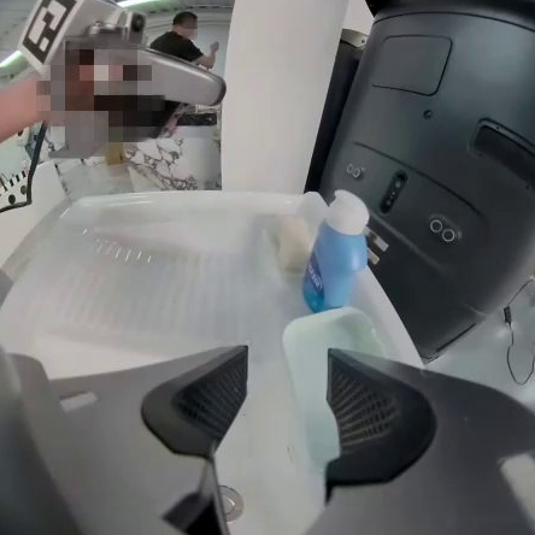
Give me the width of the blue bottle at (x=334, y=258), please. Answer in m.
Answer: About 0.042m.
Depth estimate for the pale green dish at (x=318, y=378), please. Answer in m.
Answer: 0.138m, roughly.
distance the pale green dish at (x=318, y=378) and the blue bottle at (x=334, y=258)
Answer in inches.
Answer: It comes to 4.0in.
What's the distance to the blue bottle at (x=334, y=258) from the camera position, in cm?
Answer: Roughly 13.1cm.
